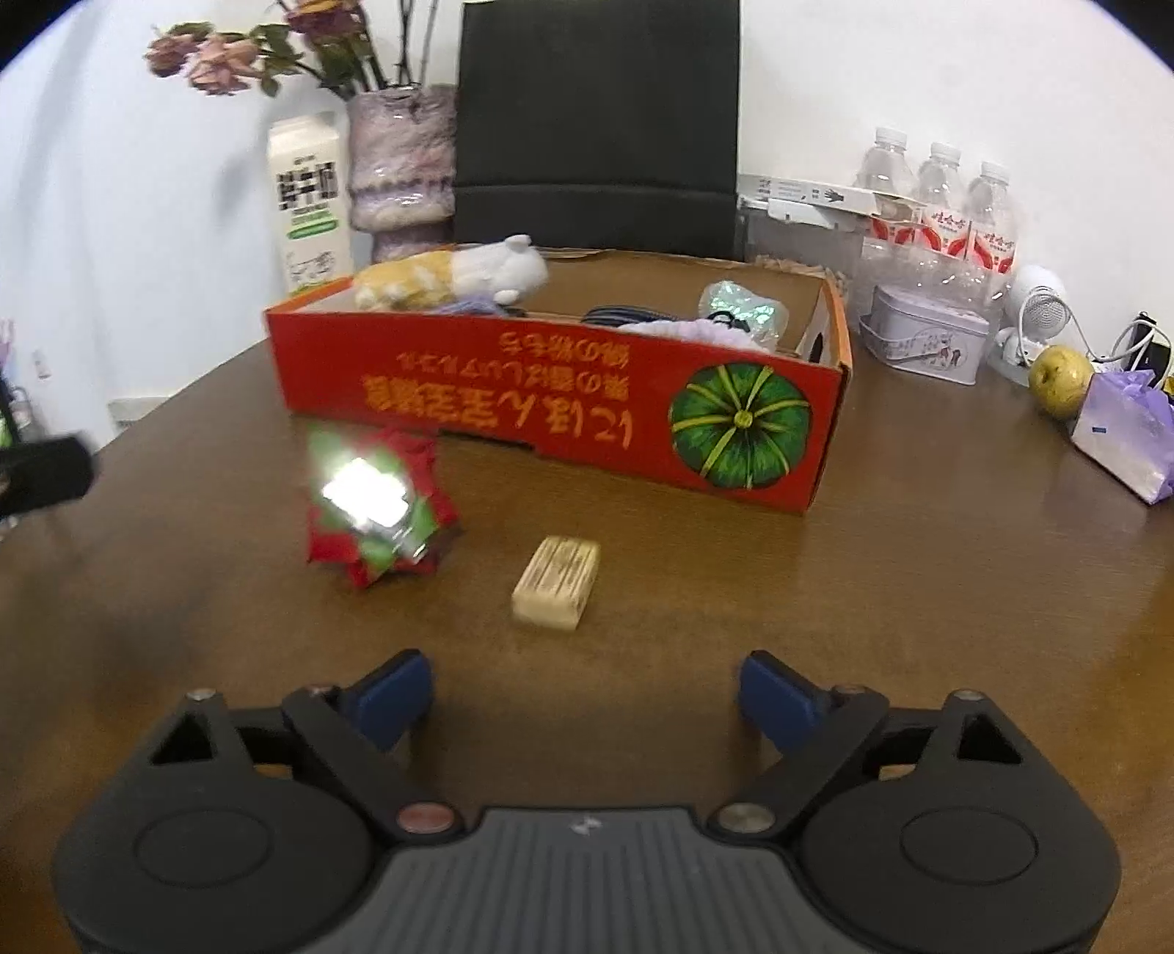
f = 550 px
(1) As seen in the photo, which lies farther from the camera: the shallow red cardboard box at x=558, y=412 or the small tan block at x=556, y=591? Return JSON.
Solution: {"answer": "shallow red cardboard box"}
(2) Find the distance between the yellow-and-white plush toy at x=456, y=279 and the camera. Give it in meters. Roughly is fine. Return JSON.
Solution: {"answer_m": 0.35}
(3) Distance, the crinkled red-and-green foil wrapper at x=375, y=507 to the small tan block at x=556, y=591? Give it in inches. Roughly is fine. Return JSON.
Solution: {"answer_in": 3}
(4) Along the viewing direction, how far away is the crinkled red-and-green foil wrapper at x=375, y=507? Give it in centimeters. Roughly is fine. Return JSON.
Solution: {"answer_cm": 18}
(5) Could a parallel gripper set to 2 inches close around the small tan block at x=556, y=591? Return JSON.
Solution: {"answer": true}
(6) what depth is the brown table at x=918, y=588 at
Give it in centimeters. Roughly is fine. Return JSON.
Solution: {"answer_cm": 20}
